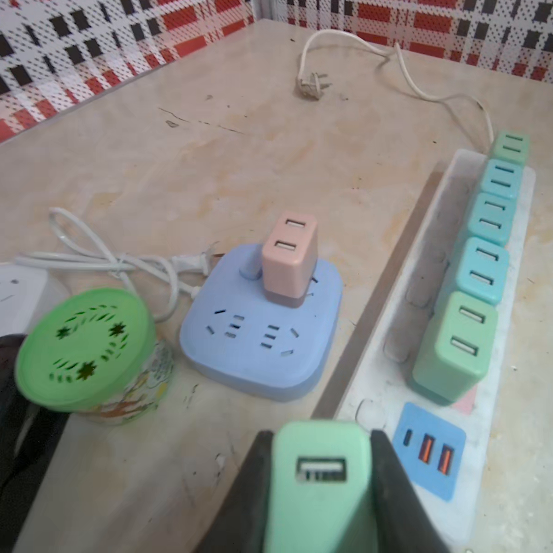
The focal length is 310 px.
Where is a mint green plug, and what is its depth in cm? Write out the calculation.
Position in the image: (321, 517)
Edge pixels: (270, 486), (371, 486)
Span in the image = 371 - 270 = 101 px
True span ≈ 2.4 cm
Depth = focal length × true span / span in the image = 310 × 2.4 / 101 = 7.4 cm
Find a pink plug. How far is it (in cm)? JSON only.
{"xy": [291, 243], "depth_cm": 18.3}
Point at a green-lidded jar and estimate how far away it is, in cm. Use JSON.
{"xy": [94, 363], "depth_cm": 16.9}
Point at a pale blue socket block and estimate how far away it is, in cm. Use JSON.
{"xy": [503, 175], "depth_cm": 21.9}
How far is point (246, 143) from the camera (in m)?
0.380
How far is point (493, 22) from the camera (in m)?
0.512
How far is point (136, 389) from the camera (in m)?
0.180
